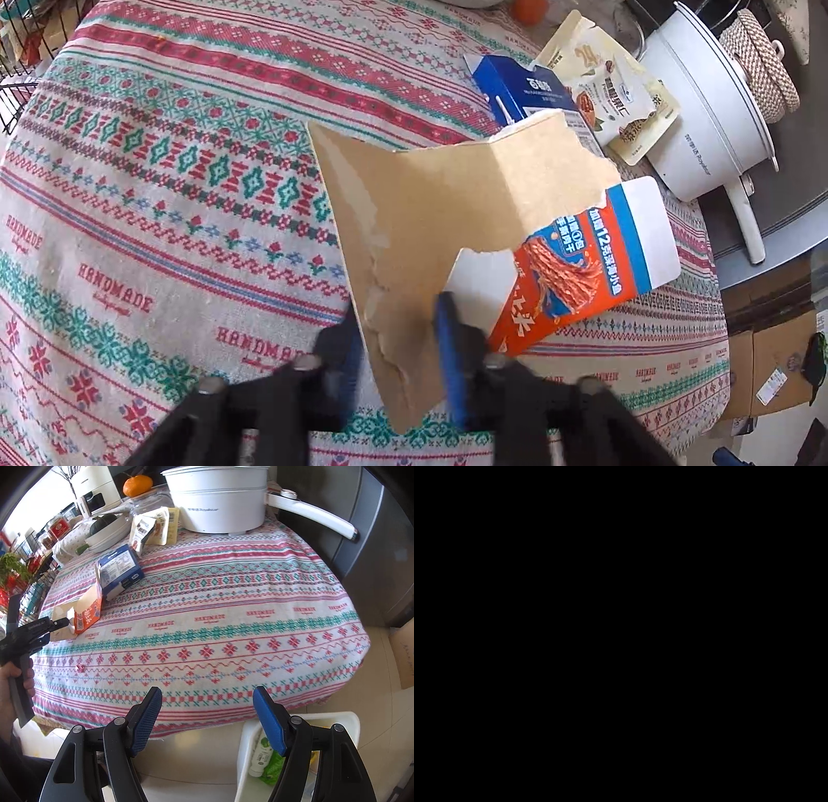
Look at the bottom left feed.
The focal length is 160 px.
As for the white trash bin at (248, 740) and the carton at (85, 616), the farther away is the carton.
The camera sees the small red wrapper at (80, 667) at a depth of 21 centimetres.
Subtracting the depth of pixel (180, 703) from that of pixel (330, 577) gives 4 centimetres.
